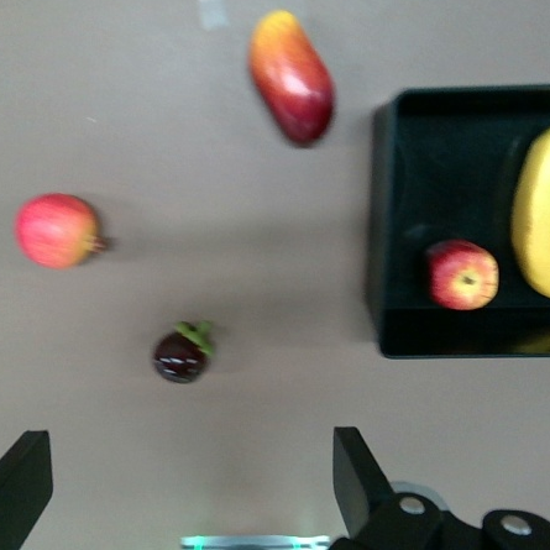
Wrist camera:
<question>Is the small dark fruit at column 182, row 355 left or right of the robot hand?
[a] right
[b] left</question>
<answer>[b] left</answer>
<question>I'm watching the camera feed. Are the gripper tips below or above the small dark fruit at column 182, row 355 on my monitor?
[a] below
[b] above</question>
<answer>[a] below</answer>
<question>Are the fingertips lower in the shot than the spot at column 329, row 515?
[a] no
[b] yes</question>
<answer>[a] no</answer>
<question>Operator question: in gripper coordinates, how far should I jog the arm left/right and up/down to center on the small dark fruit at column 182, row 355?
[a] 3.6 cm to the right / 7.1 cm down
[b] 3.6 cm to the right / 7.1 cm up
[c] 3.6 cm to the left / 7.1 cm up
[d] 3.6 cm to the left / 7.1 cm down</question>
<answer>[d] 3.6 cm to the left / 7.1 cm down</answer>
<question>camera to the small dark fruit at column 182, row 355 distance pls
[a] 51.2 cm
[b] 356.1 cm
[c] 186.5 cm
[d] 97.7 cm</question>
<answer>[a] 51.2 cm</answer>
